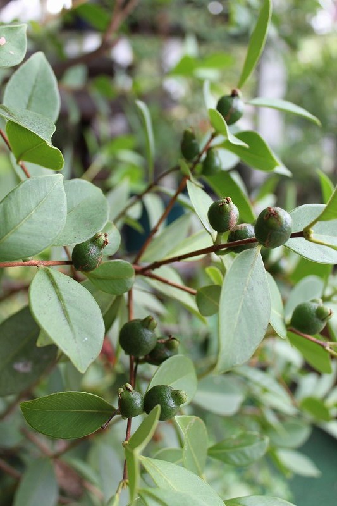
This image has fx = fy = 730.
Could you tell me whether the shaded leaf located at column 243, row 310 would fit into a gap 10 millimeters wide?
Nope.

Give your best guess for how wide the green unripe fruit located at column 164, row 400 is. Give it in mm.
18 millimeters.

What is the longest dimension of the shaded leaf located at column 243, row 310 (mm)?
58 millimeters.

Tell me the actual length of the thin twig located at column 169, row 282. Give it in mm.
39 millimeters.

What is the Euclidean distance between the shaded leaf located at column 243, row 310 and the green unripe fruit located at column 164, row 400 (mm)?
63 millimeters.

